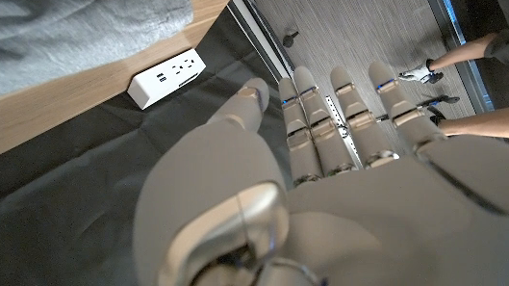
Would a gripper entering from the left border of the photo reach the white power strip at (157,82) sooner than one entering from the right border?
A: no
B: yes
B
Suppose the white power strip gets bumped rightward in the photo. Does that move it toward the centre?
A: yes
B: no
A
